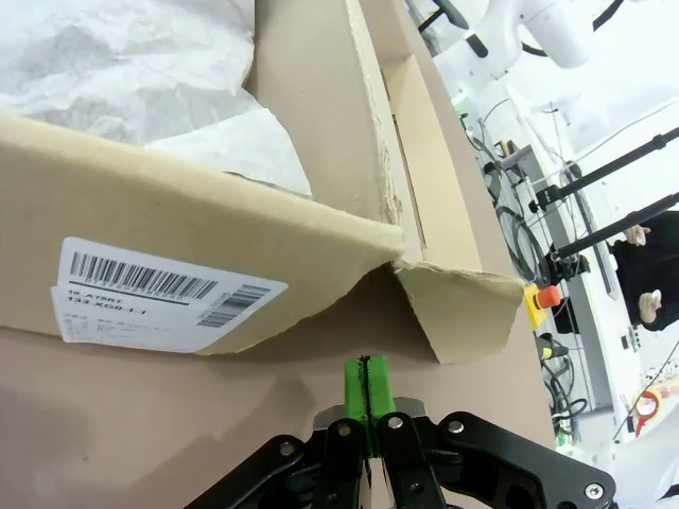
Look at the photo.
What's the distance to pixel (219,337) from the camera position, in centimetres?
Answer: Approx. 11.4 centimetres
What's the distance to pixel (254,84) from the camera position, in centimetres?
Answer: Approx. 17.6 centimetres
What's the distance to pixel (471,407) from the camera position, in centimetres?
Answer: Approx. 27.9 centimetres
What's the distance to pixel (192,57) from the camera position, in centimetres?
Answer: Approx. 12.1 centimetres
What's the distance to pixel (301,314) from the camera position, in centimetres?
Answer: Approx. 10.3 centimetres
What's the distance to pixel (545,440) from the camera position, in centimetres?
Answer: Approx. 35.0 centimetres
